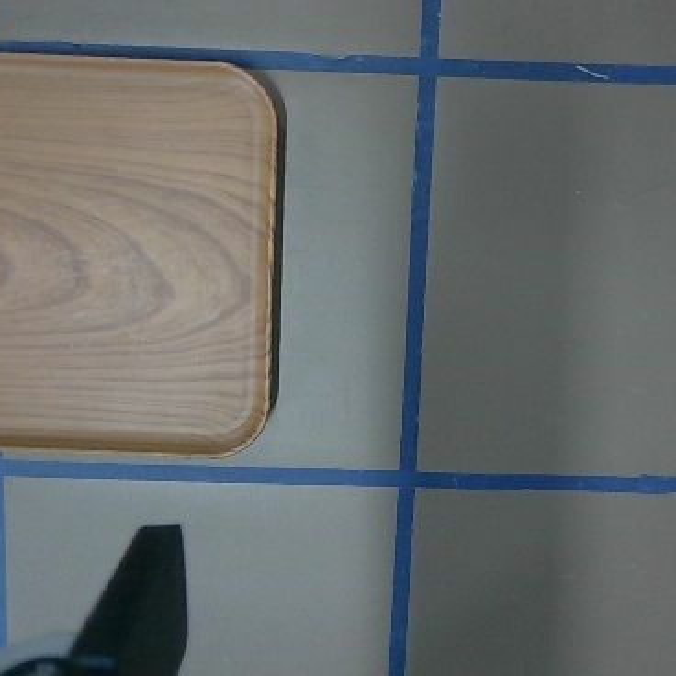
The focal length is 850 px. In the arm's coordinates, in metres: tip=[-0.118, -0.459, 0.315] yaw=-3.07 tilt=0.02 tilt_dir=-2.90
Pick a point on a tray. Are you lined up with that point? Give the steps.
Tray: pixel (0, 254)
Spot straight below the gripper: (384, 277)
Offset right in the image ≈ -0.215 m
Offset up in the image ≈ 0.018 m
Image right, in the arm's axes = (cos(yaw), sin(yaw)) = (cos(-3.07), sin(-3.07)) = (-0.997, -0.072)
Image up, in the arm's axes = (-sin(yaw), cos(yaw)) = (0.072, -0.997)
Move = offset right * image right + offset up * image up = -0.215 * (-0.997, -0.072) + 0.018 * (0.072, -0.997) = (0.216, -0.002) m
Target = tip + move = (-0.118, -0.459) + (0.216, -0.002) = (0.098, -0.461) m
Length of the move = sqrt(0.216^2 + (-0.002)^2) = 0.216 m
Lined up (within 0.02 m)? 0.216 >= 0.02, so no
